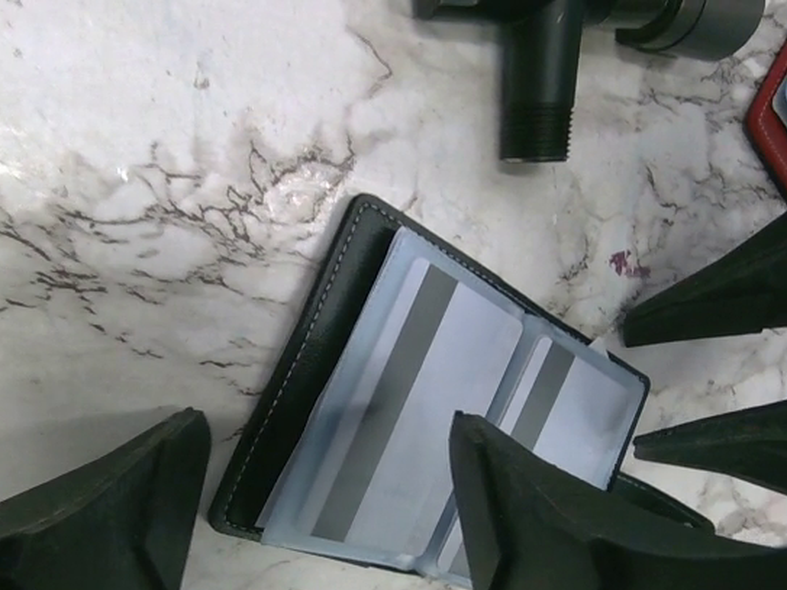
1. Straight-line check: does the black card holder at pixel (368, 228) lie more than 10 cm from the fingertips?
No
2. If I nudge the gripper to the left, will it move toward the silvery grey credit card at pixel (439, 347)?
No
3. Tell me whether the silvery grey credit card at pixel (439, 347) needs to go down or up in the image to reach the black card holder at pixel (368, 228).
Up
